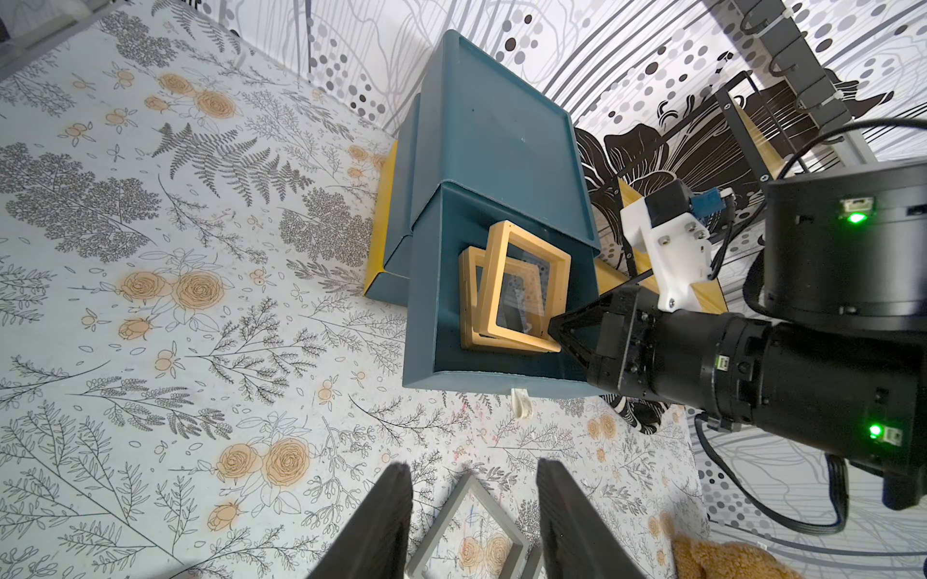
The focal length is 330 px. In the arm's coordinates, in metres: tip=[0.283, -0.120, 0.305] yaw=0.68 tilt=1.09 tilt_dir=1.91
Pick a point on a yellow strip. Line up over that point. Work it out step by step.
Yellow strip: pixel (378, 268)
Going straight down, the gripper lands at: (302, 485)
Offset right in the picture ~ 0.023 m
Offset up in the picture ~ 0.203 m
Picture right, in the arm's axes = (cos(yaw), sin(yaw)) = (cos(0.68), sin(0.68)) = (0.778, 0.629)
Picture up, in the arm's axes = (-sin(yaw), cos(yaw)) = (-0.629, 0.778)
Move = offset right * picture right + offset up * picture up = 0.023 * (0.778, 0.629) + 0.203 * (-0.629, 0.778) = (-0.110, 0.172) m
New position = tip + move = (0.283, -0.120) + (-0.110, 0.172) = (0.173, 0.052) m
Length of the move = sqrt((-0.110)**2 + 0.172**2) = 0.204 m
Lined up before the move (within 0.02 m)? 0.204 >= 0.02, so no
